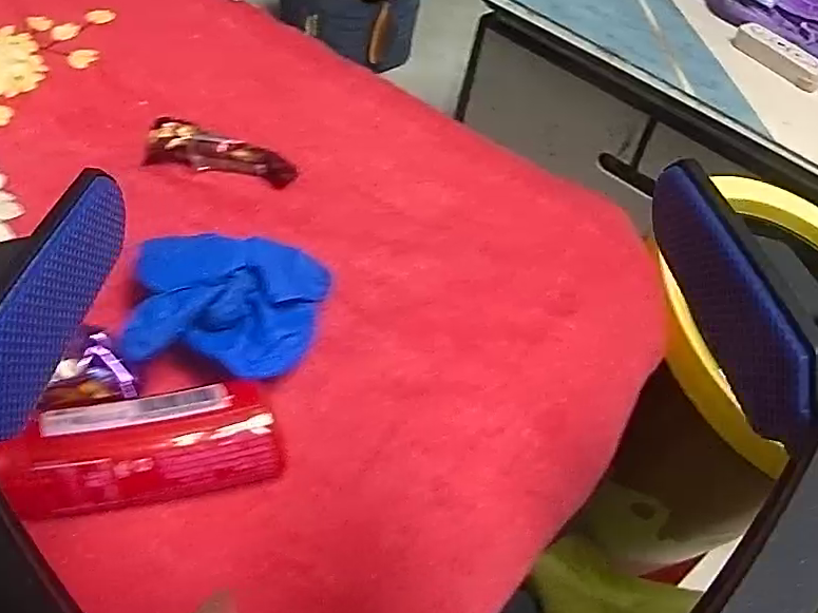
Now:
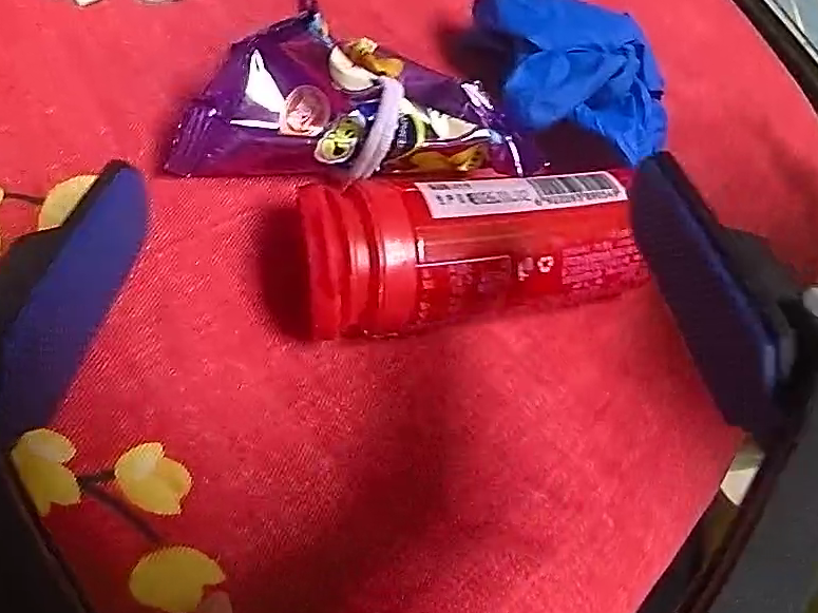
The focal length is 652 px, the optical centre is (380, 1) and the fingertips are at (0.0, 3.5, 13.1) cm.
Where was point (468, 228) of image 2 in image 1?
[71, 442]
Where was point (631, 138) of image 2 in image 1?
[236, 354]
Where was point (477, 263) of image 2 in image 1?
[82, 465]
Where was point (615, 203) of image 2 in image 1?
[212, 412]
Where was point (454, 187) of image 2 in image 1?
[69, 413]
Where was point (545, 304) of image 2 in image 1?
[164, 494]
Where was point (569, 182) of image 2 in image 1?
[173, 398]
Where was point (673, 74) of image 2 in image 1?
[380, 261]
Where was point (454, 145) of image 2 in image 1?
[73, 382]
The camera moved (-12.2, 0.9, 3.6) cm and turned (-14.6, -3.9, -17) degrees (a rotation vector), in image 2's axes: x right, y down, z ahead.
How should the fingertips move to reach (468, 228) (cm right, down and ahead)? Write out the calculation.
In image 1: (71, 442)
Lens distortion: too large to triangulate
Estimated depth ≈ 13.0 cm
Right of the camera ≈ 1.8 cm
Down from the camera ≈ 4.8 cm
From the fingertips = (right, down, depth) − fingertips = (1.8, 4.8, 13.0) − (0.0, 3.5, 13.1) = (1.8, 1.3, -0.1) cm
Would closing now pinch that exact spot? maybe
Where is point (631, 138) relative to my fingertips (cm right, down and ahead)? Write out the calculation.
In image 1: (236, 354)
Lens distortion: too large to triangulate
Estimated depth ≈ 16.5 cm
Right of the camera ≈ 6.8 cm
Down from the camera ≈ 3.7 cm
From the fingertips = (right, down, depth) − fingertips = (6.8, 3.7, 16.5) − (0.0, 3.5, 13.1) = (6.8, 0.2, 3.4) cm
Would closing now pinch that exact spot? no
